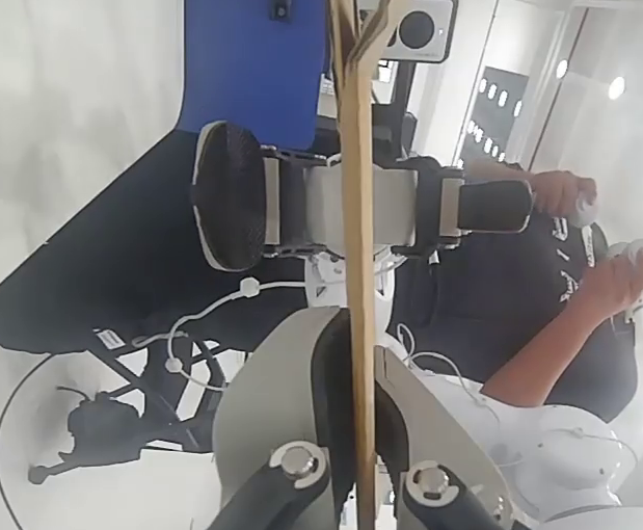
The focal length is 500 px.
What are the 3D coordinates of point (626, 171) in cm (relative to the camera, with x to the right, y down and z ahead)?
(407.7, -127.0, 656.1)

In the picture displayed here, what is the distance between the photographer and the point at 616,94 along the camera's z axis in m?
6.873

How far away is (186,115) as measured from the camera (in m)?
0.635

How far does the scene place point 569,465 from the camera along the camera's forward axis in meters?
0.495

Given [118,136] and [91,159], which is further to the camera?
[118,136]

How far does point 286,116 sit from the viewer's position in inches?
24.98

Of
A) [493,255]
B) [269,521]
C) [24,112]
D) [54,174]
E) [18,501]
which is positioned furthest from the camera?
[18,501]

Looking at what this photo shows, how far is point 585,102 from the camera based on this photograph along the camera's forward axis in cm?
734.9

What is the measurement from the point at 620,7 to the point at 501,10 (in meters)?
1.574

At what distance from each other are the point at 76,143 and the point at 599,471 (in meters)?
0.571

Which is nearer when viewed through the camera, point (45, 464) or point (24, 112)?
point (24, 112)

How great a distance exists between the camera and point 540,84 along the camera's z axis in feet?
24.357

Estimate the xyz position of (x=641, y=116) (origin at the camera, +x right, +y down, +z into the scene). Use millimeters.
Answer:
(4155, -1950, 6450)

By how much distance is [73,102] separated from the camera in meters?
0.359

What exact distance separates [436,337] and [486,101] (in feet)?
23.987

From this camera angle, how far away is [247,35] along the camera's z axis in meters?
0.590

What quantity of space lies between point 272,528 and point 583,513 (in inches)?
18.55
